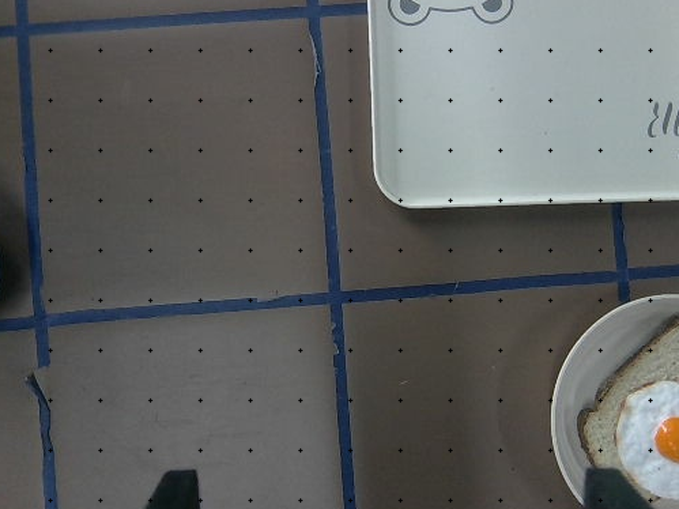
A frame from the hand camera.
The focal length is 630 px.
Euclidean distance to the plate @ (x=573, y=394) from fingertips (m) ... 0.400
